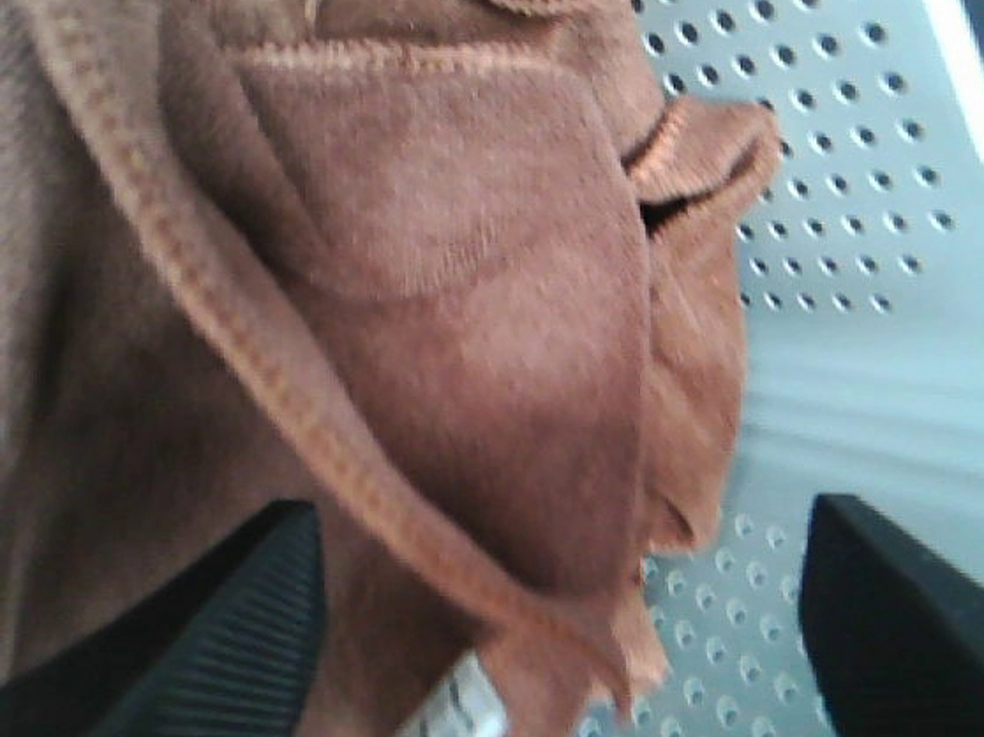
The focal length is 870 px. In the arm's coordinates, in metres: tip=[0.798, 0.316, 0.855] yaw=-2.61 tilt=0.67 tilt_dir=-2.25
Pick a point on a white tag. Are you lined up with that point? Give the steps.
White tag: pixel (436, 734)
Where the gripper would land if it went straight down: (456, 504)
Error right in the image ≈ -0.004 m
Error up in the image ≈ -0.037 m
Image right, in the arm's axes = (cos(yaw), sin(yaw)) = (cos(-2.61), sin(-2.61)) = (-0.862, -0.507)
Image up, in the arm's axes = (-sin(yaw), cos(yaw)) = (0.507, -0.862)
Move = error right · image right + error up · image up = -0.004 · (-0.862, -0.507) + (-0.037) · (0.507, -0.862) = (-0.015, 0.034) m
Goal = tip + move = (0.798, 0.316) + (-0.015, 0.034) = (0.783, 0.350) m
Length of the move = √((-0.015)² + 0.034²) = 0.037 m
Lined up (within 0.02 m)? 0.037 ≥ 0.02, so no
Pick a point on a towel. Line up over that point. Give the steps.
Towel: pixel (439, 281)
Where the gripper would land if it went straight down: (456, 504)
Error right in the image ≈ 0.009 m
Error up in the image ≈ 0.035 m
Image right, in the arm's axes = (cos(yaw), sin(yaw)) = (cos(-2.61), sin(-2.61)) = (-0.862, -0.507)
Image up, in the arm's axes = (-sin(yaw), cos(yaw)) = (0.507, -0.862)
Move = error right · image right + error up · image up = 0.009 · (-0.862, -0.507) + 0.035 · (0.507, -0.862) = (0.010, -0.035) m
Goal = tip + move = (0.798, 0.316) + (0.010, -0.035) = (0.808, 0.281) m
Length of the move = √(0.010² + (-0.035)²) = 0.036 m
Lined up to begin with (within 0.02 m)? 0.036 ≥ 0.02, so no
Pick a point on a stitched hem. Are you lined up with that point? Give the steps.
Stitched hem: pixel (246, 351)
Where the gripper would land if it went straight down: (456, 504)
Error right in the image ≈ -0.034 m
Error up in the image ≈ 0.029 m
Image right, in the arm's axes = (cos(yaw), sin(yaw)) = (cos(-2.61), sin(-2.61)) = (-0.862, -0.507)
Image up, in the arm's axes = (-sin(yaw), cos(yaw)) = (0.507, -0.862)
Move = error right · image right + error up · image up = -0.034 · (-0.862, -0.507) + 0.029 · (0.507, -0.862) = (0.044, -0.008) m
Goal = tip + move = (0.798, 0.316) + (0.044, -0.008) = (0.842, 0.308) m
Length of the move = √(0.044² + (-0.008)²) = 0.045 m
Lined up (within 0.02 m)? 0.045 ≥ 0.02, so no
